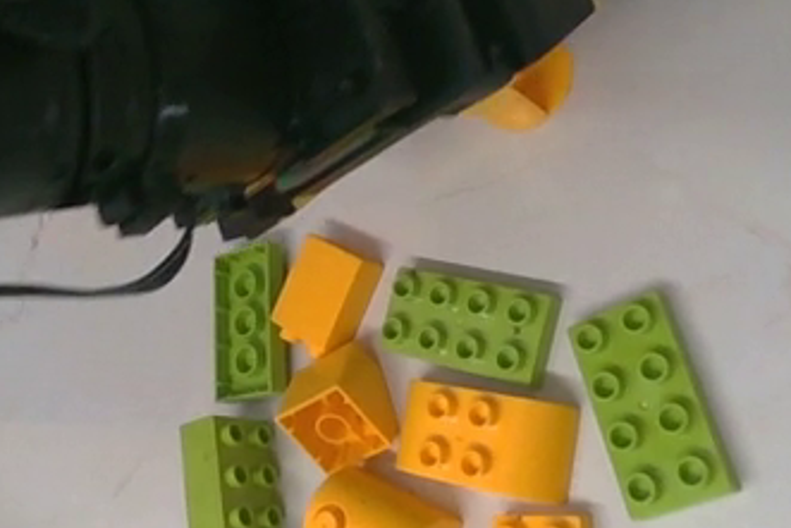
With scissors working up from the picture's bottom, which of the green lego located at (464, 323) or the green brick located at (670, 464) do they reach first?
=> the green brick
If the green brick located at (670, 464) were moved halfway toward the green lego located at (464, 323), would it then be right of the green lego located at (464, 323) in the camera's view?
=> yes
Between the green lego located at (464, 323) and the green brick located at (670, 464), which has the larger pixel column number, counting from the image's left edge: the green brick located at (670, 464) or the green lego located at (464, 323)?
=> the green brick
